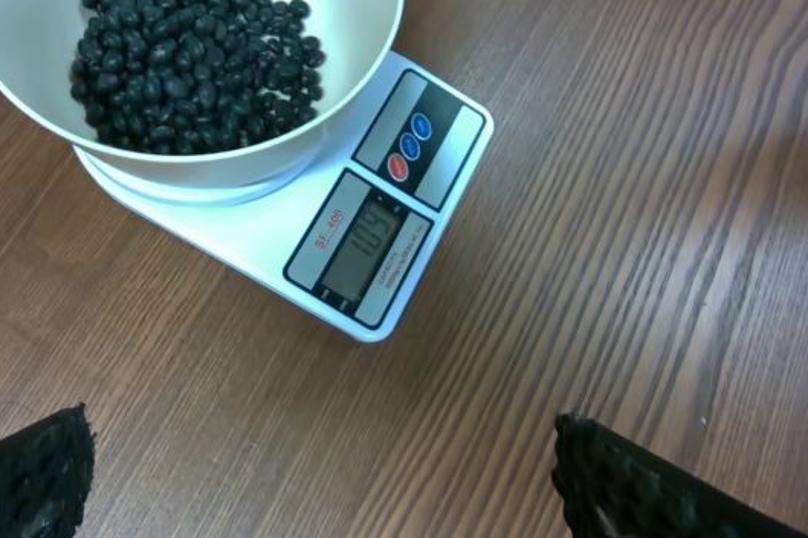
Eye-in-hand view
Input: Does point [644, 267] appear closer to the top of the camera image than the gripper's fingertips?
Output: Yes.
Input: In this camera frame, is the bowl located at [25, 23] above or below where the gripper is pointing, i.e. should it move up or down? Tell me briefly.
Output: The gripper should go up.
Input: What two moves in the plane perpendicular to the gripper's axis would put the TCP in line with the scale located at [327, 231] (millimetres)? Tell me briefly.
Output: Move 3 mm left and 24 mm down.
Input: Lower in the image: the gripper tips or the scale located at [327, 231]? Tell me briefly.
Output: The gripper tips are lower in the image.
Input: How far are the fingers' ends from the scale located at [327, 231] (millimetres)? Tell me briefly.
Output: It's 166 mm.
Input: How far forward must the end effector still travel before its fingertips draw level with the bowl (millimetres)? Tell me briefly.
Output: 157 mm forward.
